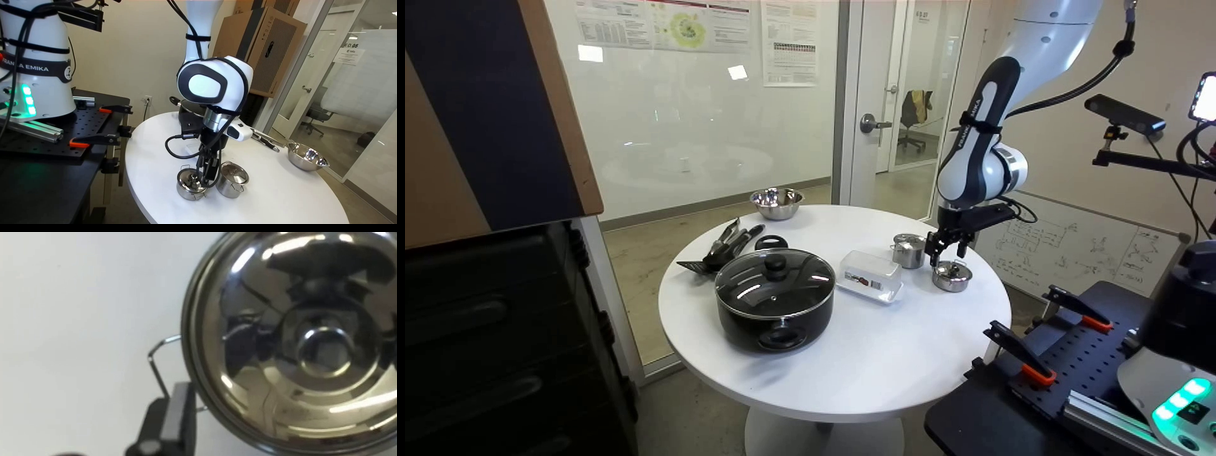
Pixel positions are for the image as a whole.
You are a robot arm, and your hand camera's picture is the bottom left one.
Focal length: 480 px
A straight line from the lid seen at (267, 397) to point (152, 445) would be 0.066 metres long.
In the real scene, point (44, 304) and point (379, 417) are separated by 0.155 metres, point to point.
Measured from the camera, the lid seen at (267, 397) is 0.171 metres away.
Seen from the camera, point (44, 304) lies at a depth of 0.230 metres.
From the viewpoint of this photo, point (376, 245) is 0.149 metres away.
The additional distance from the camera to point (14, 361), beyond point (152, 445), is 0.125 metres.
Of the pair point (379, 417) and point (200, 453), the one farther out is point (200, 453).
